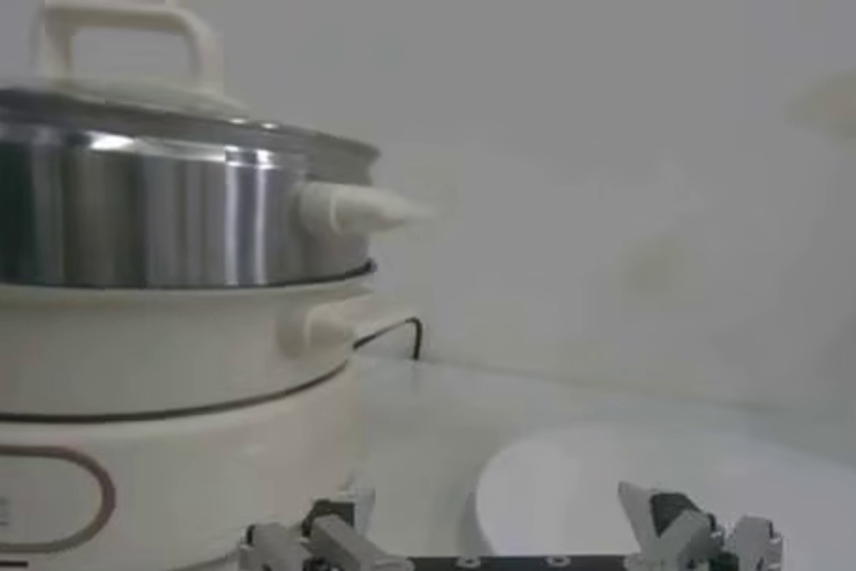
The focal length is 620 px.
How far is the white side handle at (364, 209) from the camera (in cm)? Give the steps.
True span ≈ 2.4 cm
Edges: (363, 236), (365, 187)
Span in the image = √((365 − 363)² + (236 − 187)²) = 49 px
Distance = focal length × true span / span in the image = 620 × 2.4 / 49 = 30.4 cm
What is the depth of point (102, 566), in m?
0.28
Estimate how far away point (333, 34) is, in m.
0.64
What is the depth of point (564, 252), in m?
0.65
